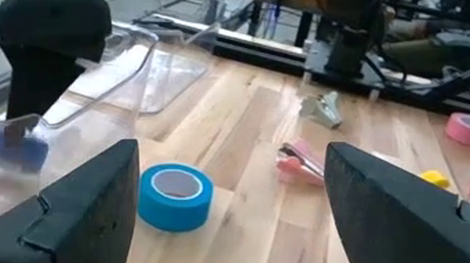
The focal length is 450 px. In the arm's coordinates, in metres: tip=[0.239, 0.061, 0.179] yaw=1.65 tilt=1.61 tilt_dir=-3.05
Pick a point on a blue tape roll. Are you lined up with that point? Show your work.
Blue tape roll: pixel (174, 185)
Spot straight below the gripper: below the picture
Error right in the picture: about -0.006 m
Error up in the picture: about 0.233 m
Picture right, in the arm's axes = (cos(yaw), sin(yaw)) = (cos(1.65), sin(1.65)) = (-0.079, 0.997)
Picture up, in the arm's axes = (-sin(yaw), cos(yaw)) = (-0.997, -0.079)
Move = error right * picture right + error up * picture up = -0.006 * (-0.079, 0.997) + 0.233 * (-0.997, -0.079) = (-0.232, -0.024) m
Goal = tip + move = (0.239, 0.061) + (-0.232, -0.024) = (0.007, 0.037) m
Length of the move = sqrt((-0.232)^2 + (-0.024)^2) = 0.233 m
Lined up (within 0.02 m)? 0.233 >= 0.02, so no
